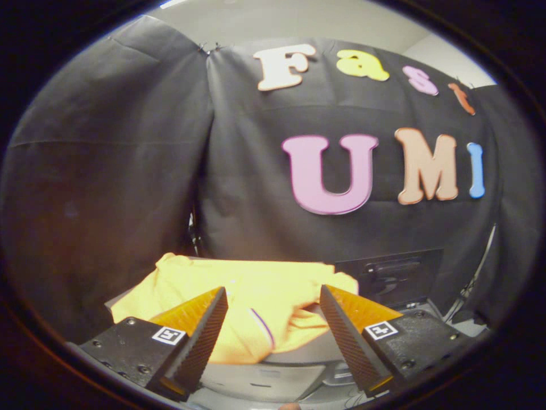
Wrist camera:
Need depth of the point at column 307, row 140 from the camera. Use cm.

62.8

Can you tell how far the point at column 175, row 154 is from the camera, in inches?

21.2

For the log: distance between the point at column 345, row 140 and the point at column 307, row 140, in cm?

13.8

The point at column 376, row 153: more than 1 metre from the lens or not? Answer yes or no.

No

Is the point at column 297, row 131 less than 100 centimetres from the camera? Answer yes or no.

Yes

